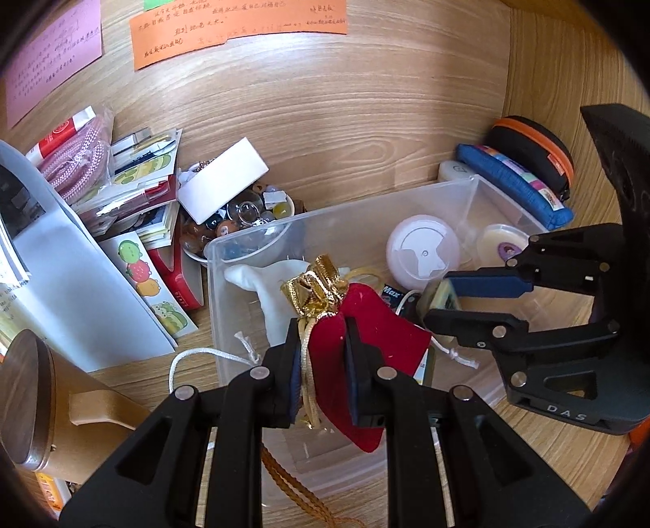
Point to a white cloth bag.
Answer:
[280,297]

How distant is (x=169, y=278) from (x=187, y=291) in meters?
0.02

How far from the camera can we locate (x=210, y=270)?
14.4 cm

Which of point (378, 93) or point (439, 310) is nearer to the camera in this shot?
point (439, 310)

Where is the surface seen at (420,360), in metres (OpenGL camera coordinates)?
(0.054, -0.055, -0.126)

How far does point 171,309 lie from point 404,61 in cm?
35.3

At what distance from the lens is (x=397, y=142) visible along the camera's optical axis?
29.1 centimetres

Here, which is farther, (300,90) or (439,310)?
(300,90)

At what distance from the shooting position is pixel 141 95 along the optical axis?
0.463ft

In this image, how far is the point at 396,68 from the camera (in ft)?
0.72

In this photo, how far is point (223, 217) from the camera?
0.648 feet

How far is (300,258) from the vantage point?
0.21 m

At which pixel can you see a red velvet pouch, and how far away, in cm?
(383, 334), 12.3 cm

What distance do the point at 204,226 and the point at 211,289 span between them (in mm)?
82

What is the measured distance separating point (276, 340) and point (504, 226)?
0.624ft

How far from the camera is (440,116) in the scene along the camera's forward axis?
11.14 inches

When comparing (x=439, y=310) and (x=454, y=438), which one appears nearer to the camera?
(x=454, y=438)

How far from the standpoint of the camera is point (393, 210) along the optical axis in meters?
0.20

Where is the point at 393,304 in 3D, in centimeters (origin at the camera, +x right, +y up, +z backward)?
(5.5, -3.3, -19.1)
